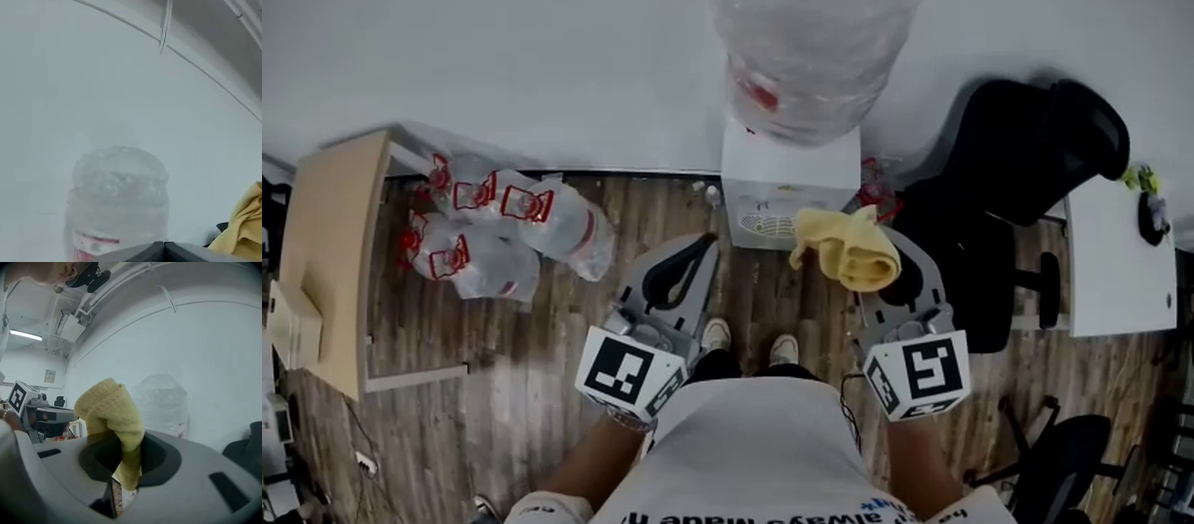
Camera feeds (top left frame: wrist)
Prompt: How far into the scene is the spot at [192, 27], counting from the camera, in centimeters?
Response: 118.0 cm or so.

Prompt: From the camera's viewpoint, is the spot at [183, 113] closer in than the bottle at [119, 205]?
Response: no

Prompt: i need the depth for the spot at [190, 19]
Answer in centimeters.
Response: It's roughly 120.5 cm from the lens.

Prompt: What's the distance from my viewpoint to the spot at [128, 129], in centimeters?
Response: Somewhere near 64.0 cm.

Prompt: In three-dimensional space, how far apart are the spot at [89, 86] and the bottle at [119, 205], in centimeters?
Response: My estimate is 47.0 cm.

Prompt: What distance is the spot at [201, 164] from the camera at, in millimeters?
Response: Approximately 774 mm.

